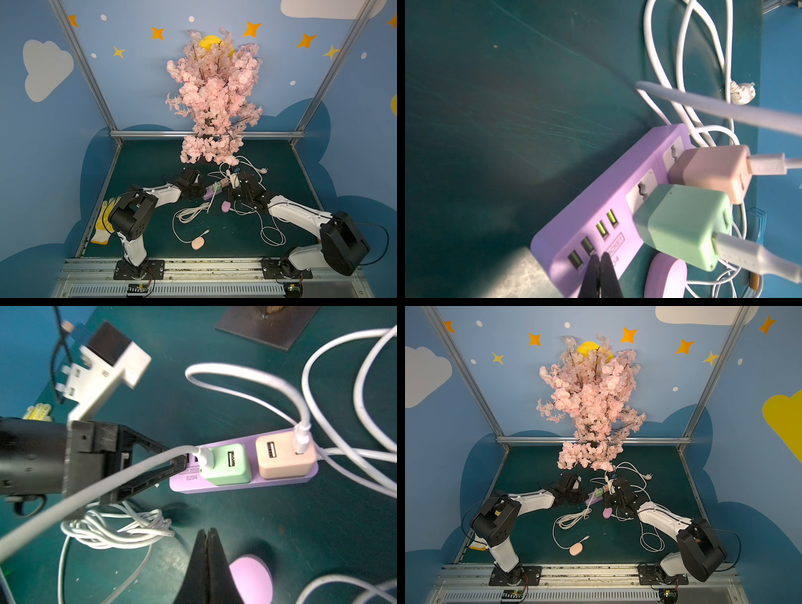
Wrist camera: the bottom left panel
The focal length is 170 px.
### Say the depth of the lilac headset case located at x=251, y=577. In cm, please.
roughly 15.7 centimeters

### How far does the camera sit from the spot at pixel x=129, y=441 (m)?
roughly 0.150 meters

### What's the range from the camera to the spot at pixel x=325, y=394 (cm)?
roughly 19.4 centimeters

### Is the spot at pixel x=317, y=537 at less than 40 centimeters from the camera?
yes

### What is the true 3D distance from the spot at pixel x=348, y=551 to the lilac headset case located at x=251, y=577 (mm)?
roughly 91 millimeters

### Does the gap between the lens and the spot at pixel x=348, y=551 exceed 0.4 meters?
no

